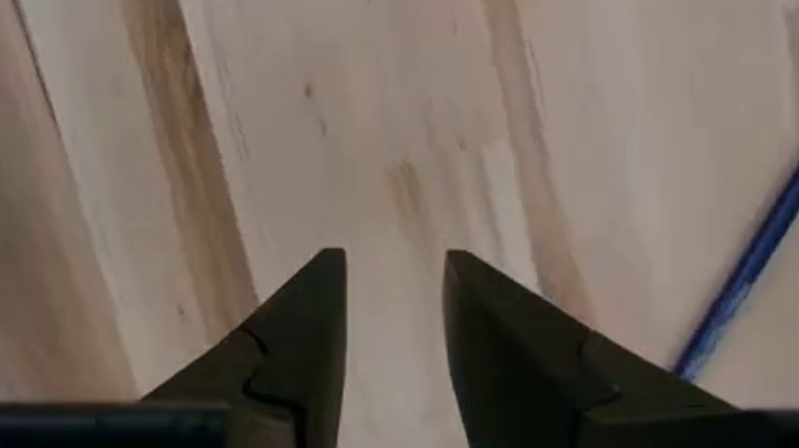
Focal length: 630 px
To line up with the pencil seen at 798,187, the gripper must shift right.
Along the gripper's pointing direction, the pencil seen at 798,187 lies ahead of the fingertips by 4 in.
